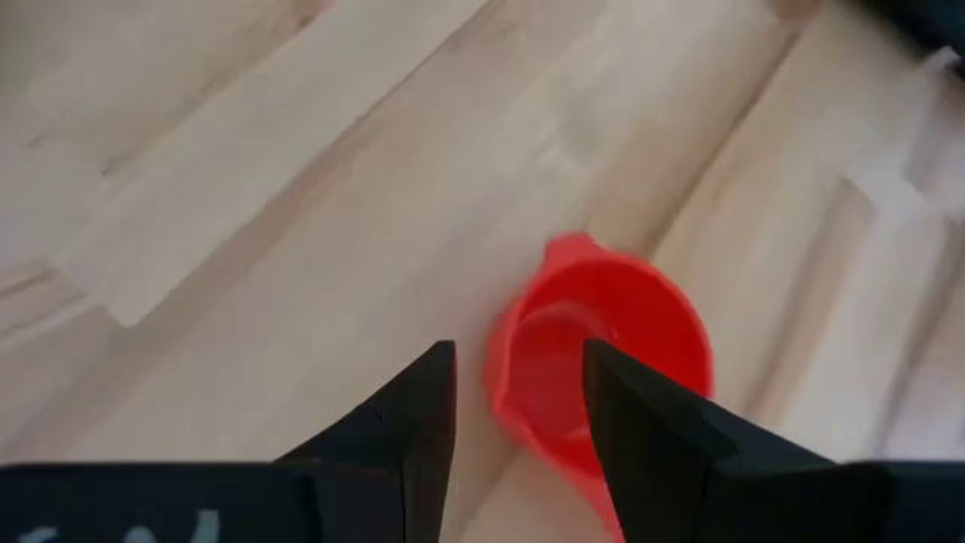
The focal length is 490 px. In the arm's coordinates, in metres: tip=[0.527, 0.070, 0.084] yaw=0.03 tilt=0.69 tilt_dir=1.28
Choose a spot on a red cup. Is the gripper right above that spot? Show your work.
Red cup: at (597, 294)
Where the gripper would land: (453, 381)
Offset right in the image ≈ 0.053 m
Offset up in the image ≈ 0.033 m
Image right, in the arm's axes = (cos(yaw), sin(yaw)) = (cos(0.03), sin(0.03)) = (1.000, 0.030)
Image up, in the arm's axes = (-sin(yaw), cos(yaw)) = (-0.030, 1.000)
Move = offset right × image right + offset up × image up = 0.053 × (1.000, 0.030) + 0.033 × (-0.030, 1.000) = (0.052, 0.035) m
Goal = tip + move = (0.527, 0.070) + (0.052, 0.035) = (0.579, 0.105) m
Length of the move = √(0.052² + 0.035²) = 0.063 m
Lined up (within 0.02 m)? 0.063 ≥ 0.02, so no
